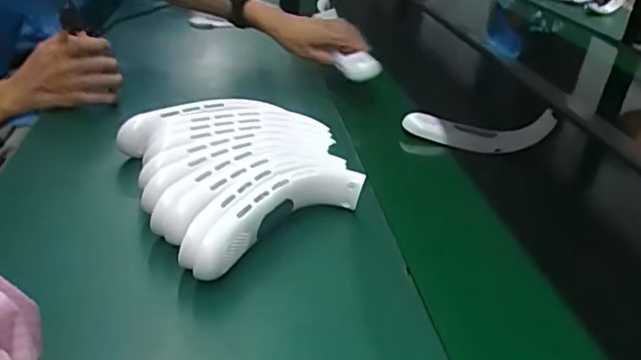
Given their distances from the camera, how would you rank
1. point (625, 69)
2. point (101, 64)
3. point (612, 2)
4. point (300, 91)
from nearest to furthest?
point (101, 64) → point (300, 91) → point (625, 69) → point (612, 2)

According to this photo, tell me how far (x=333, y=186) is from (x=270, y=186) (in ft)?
0.238

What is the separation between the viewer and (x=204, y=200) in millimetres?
499

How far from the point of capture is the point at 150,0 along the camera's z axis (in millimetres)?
1051

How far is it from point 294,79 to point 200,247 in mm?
630

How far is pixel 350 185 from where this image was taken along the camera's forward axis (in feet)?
1.873

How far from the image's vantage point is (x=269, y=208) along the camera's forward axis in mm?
522

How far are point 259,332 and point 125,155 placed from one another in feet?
0.992

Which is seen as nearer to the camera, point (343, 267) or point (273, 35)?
point (343, 267)

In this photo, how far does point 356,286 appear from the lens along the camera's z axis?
494 millimetres

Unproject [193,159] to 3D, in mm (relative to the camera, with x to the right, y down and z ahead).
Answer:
(-122, -19, 554)

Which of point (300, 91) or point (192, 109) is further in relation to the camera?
point (300, 91)

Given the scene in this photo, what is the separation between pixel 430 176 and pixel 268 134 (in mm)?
332

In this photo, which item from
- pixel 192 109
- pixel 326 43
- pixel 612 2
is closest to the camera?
pixel 192 109

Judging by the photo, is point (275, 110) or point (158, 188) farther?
point (275, 110)

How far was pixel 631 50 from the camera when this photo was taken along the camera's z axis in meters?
1.383

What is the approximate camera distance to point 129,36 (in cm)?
117.0

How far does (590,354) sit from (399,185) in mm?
444

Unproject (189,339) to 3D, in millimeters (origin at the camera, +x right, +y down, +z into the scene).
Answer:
(-94, 116, 416)

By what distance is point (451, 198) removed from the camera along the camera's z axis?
2.946 feet

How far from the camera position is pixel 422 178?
883 millimetres

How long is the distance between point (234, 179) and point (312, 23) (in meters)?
0.452

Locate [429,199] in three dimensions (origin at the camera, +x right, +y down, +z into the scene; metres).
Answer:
(0.173, 0.031, 0.912)
